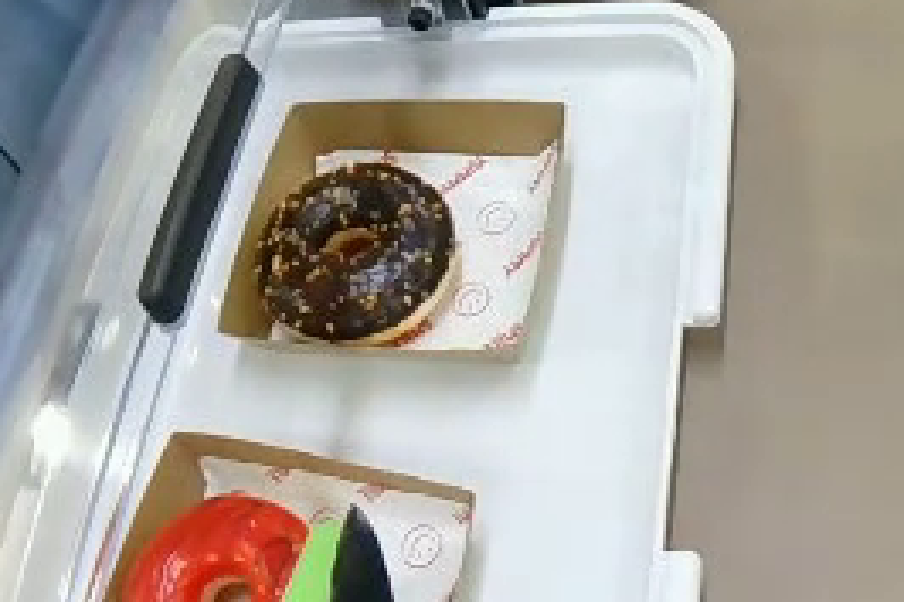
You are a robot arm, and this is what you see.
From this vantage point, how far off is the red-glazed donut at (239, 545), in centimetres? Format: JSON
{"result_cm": 45.9}
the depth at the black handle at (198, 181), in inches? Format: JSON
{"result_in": 13.9}
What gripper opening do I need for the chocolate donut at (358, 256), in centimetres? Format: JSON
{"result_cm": 9.3}
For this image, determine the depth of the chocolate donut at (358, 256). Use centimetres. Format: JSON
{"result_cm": 54.1}
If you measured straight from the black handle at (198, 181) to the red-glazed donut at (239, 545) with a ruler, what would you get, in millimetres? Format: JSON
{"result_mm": 182}
